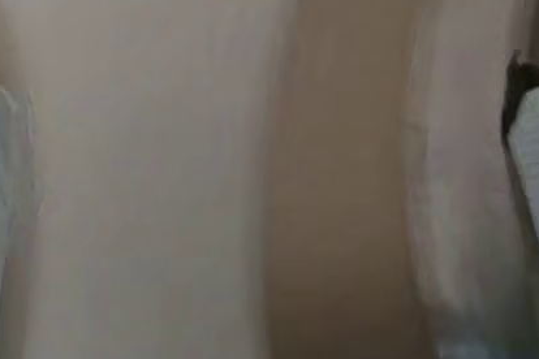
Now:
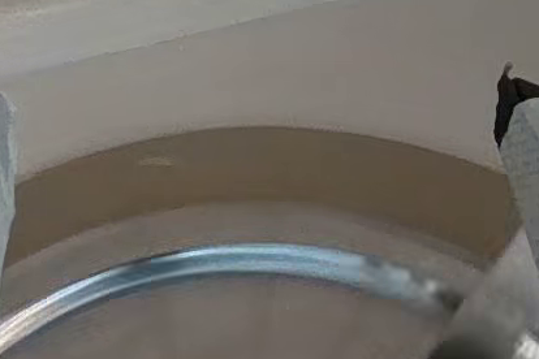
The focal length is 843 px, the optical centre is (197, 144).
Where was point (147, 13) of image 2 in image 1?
out of view
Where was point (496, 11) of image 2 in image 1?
out of view
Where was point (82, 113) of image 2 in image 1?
out of view
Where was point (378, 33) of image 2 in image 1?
out of view
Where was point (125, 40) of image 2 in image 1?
out of view
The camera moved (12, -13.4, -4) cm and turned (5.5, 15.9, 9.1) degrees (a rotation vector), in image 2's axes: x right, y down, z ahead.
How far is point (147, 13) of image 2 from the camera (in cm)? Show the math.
In image 1: out of view, so can't triangulate
Depth by eye ≈ 27.8 cm
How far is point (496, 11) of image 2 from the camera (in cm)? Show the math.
In image 1: out of view, so can't triangulate
Depth by eye ≈ 29.2 cm
